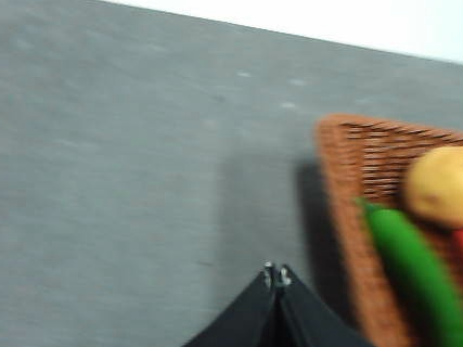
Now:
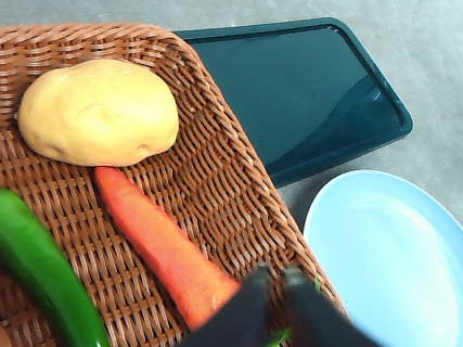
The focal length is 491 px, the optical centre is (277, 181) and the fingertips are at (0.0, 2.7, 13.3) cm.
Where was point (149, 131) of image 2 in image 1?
out of view
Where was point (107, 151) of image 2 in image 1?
out of view
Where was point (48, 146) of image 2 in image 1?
[424, 200]
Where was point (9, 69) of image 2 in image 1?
[400, 154]
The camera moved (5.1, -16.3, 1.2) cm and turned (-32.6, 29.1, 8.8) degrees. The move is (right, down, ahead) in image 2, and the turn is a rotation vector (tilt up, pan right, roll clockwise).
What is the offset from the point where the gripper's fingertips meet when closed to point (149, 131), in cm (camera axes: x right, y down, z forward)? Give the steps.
Same point in image 1: out of view, so can't triangulate
Depth ≈ 29.9 cm
Right of the camera = (x - centre x) · depth / focal length = (149 - 277) · 29.9 / 491 = -7.8 cm
Down from the camera = (y - centre y) · depth / focal length = (131 - 181) · 29.9 / 491 = -3.0 cm
From the fingertips = (right, down, depth) - fingertips = (-7.8, -3.0, 29.9) - (0.0, 2.7, 13.3) = (-7.8, -5.7, 16.6) cm
Would closing now pinch that exact spot? no
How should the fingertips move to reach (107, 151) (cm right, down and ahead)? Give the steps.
Same point in image 1: out of view, so can't triangulate
Depth ≈ 28.9 cm
Right of the camera = (x - centre x) · depth / focal length = (107 - 277) · 28.9 / 491 = -10.0 cm
Down from the camera = (y - centre y) · depth / focal length = (151 - 181) · 28.9 / 491 = -1.8 cm
From the fingertips = (right, down, depth) - fingertips = (-10.0, -1.8, 28.9) - (0.0, 2.7, 13.3) = (-10.0, -4.5, 15.6) cm
Would closing now pinch that exact spot? no
